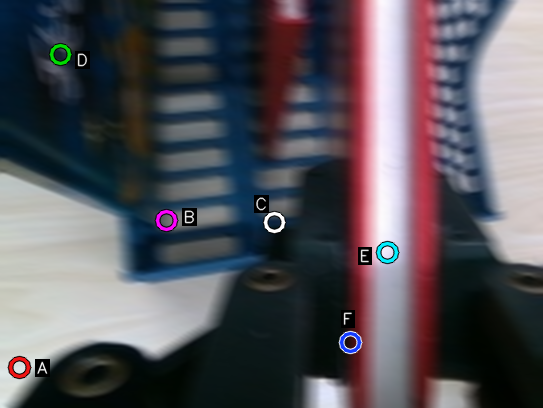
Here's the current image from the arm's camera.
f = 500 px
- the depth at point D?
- 175mm.
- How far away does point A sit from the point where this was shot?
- 379mm.
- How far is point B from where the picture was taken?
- 402mm.
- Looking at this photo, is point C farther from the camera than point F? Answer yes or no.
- Yes.
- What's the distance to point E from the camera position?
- 81mm.
